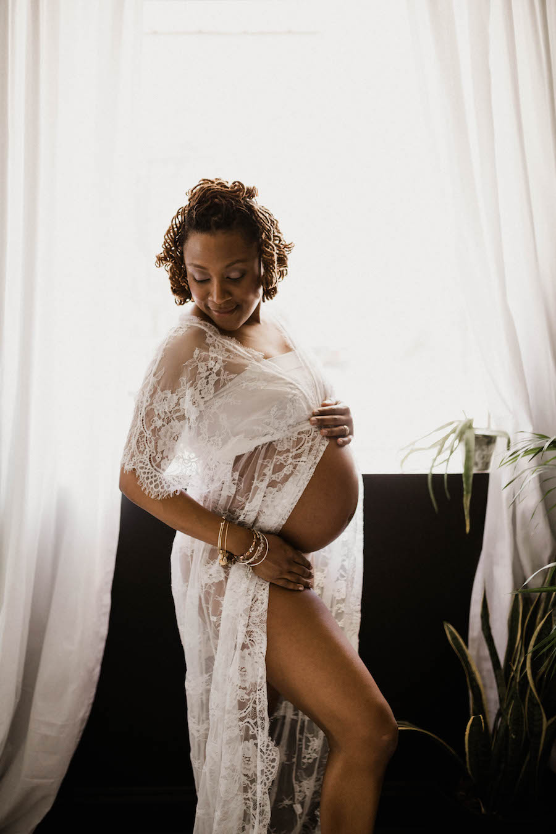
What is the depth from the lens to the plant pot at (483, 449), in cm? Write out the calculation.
Opposite edges: (485, 431), (482, 473)
True size across the view: about 12.6 cm
Size in the image = sqrt((485 - 482)^2 + (473 - 431)^2) = 42 px
Focal length: about 630 px
Distance from the camera = focal length * true size / size in the image = 630 * 12.6 / 42 = 189.0 cm
